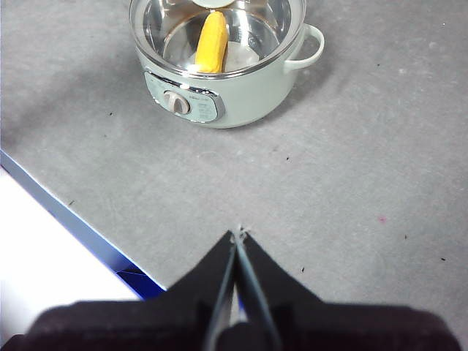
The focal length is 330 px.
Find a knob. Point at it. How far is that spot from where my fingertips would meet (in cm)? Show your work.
Where the fingertips would meet: pixel (239, 238), depth ≈ 13.4 cm
Knob: pixel (178, 105), depth ≈ 45.4 cm
Forward = object depth - fingertip depth = 45.4 - 13.4 = 32.0 cm
Right of the fingertips ≈ -8.5 cm
Down from the fingertips ≈ -12.1 cm
Straight-line distance = sqrt(forward^2 + right^2 + down^2) = sqrt(32.0^2 + (-8.5)^2 + (-12.1)^2) = 35.3 cm
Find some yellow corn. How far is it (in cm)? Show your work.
Location: (213, 36)
Edge pixels: (199, 39), (225, 44)
Span in pixels = sqrt((225 - 199)^2 + (44 - 39)^2) = 26 px
Real span ≈ 4.2 cm
Distance = focal length * real span / span in pixels = 330 * 4.2 / 26 = 53.3 cm
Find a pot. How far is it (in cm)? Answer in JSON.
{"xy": [268, 31], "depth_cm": 52.6}
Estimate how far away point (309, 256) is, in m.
0.45
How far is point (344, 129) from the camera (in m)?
0.52
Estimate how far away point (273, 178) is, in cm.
49.4
